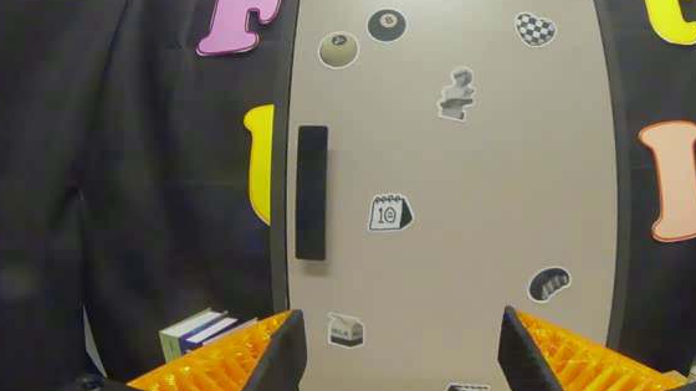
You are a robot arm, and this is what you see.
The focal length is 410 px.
Prompt: Let me know the depth of the spot at pixel [121, 310]. Give it in inches. Digits only.
Response: 36.8

Prompt: For this photo, is the spot at pixel [250, 189] or the spot at pixel [613, 50] closer to the camera?
Response: spot at pixel [613, 50]

Prompt: What distance is the spot at pixel [459, 3] from the camera at? Give it in inches. Digits only.
Response: 15.6

Prompt: depth check: the spot at pixel [645, 340] vs the spot at pixel [537, 310], which is farther
Response: spot at pixel [645, 340]

Prompt: Tell me if the spot at pixel [399, 130] is beyond 33 inches from the camera. (Y/N)
Response: N

